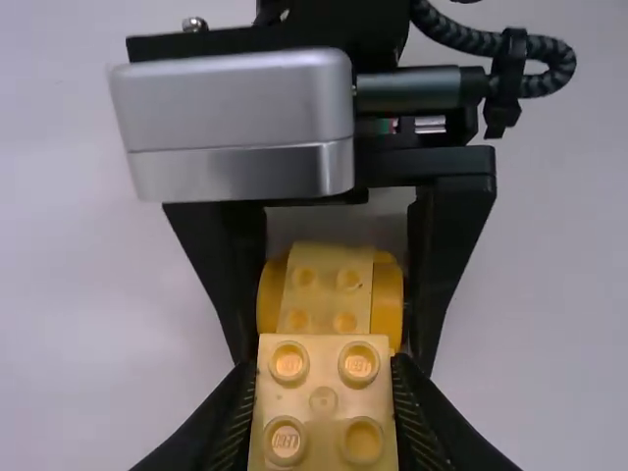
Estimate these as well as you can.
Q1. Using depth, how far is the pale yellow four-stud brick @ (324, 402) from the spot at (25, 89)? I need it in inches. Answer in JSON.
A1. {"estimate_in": 12.5}

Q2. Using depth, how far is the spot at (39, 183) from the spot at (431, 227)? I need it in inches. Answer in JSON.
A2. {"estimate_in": 9.1}

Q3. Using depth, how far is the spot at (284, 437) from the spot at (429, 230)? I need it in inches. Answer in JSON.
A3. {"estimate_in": 2.9}

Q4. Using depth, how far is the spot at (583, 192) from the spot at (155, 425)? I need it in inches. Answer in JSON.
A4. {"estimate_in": 8.9}

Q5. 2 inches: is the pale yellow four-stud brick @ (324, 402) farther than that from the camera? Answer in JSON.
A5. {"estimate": true}

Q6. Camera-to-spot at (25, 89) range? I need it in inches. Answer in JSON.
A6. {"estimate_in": 10.7}

